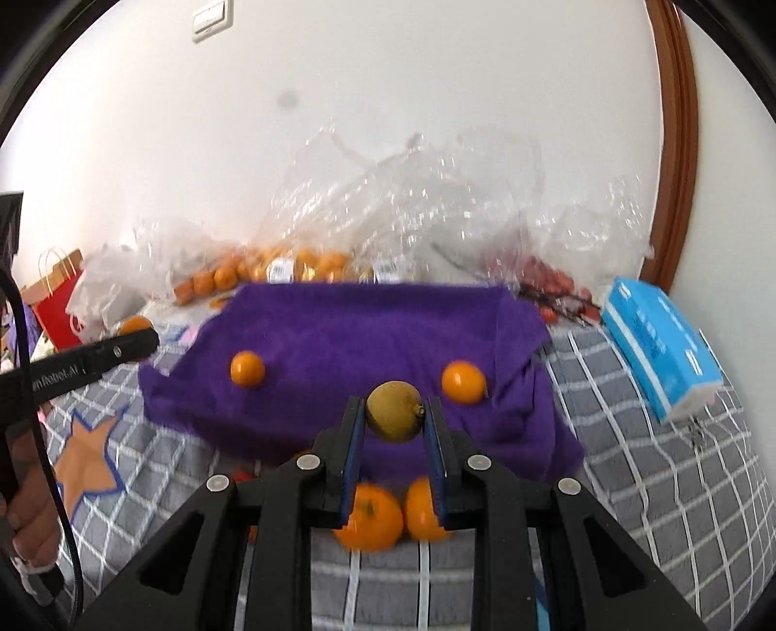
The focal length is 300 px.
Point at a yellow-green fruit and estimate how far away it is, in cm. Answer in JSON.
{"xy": [394, 408], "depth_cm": 11.0}
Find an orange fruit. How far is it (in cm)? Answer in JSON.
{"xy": [376, 522], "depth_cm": 13.9}
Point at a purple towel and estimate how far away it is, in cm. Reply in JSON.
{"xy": [327, 342], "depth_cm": 30.8}
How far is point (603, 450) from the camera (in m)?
0.182
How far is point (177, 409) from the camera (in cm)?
19.6
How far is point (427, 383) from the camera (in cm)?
25.7
